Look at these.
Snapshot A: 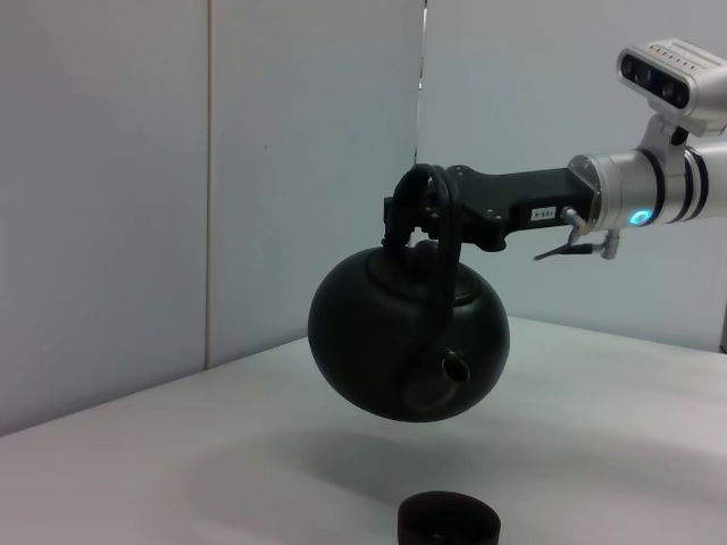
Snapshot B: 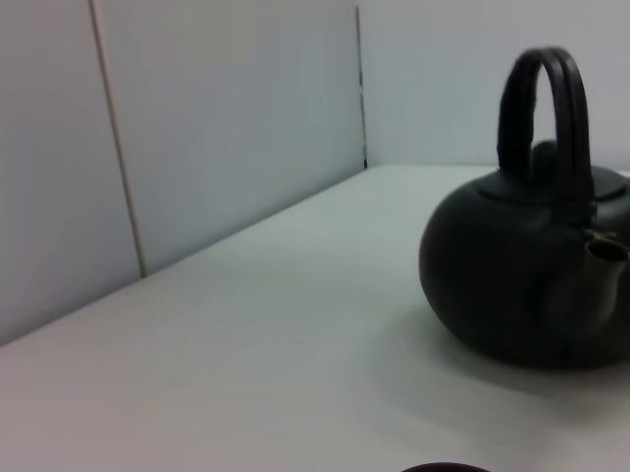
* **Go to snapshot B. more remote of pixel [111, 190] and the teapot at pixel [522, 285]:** Pixel [111, 190]
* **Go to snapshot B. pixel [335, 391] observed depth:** 30.7 cm
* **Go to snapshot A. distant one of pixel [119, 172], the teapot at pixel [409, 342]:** Pixel [119, 172]
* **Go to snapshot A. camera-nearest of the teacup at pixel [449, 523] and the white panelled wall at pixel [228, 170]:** The teacup
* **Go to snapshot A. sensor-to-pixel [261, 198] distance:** 68.8 cm
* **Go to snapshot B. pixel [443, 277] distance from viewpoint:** 31.1 cm
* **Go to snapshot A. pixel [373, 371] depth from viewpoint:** 38.3 cm
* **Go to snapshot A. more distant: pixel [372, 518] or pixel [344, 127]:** Pixel [344, 127]
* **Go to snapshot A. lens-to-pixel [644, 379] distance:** 67.4 cm
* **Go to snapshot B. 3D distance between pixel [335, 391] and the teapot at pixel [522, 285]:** 10.6 cm
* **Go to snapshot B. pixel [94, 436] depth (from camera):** 29.3 cm
